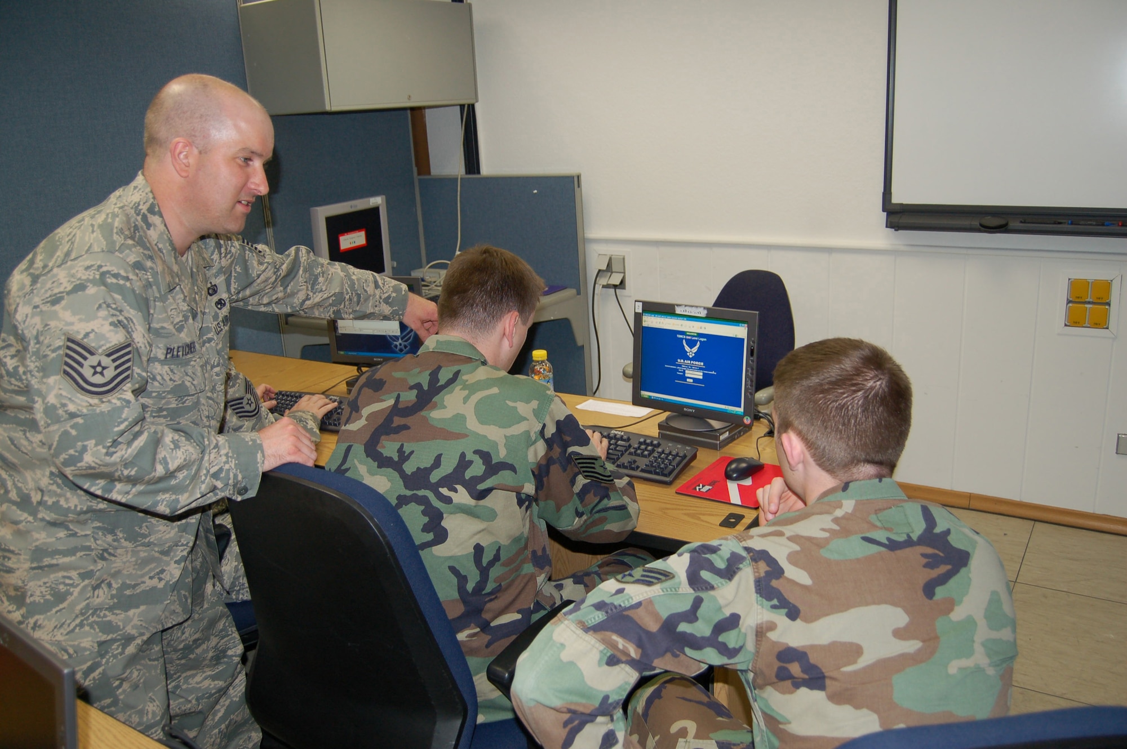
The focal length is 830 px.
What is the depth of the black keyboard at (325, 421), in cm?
250.4
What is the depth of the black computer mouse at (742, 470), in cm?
188.4
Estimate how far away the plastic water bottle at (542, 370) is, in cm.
253.3
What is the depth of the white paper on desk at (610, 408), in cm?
240.2
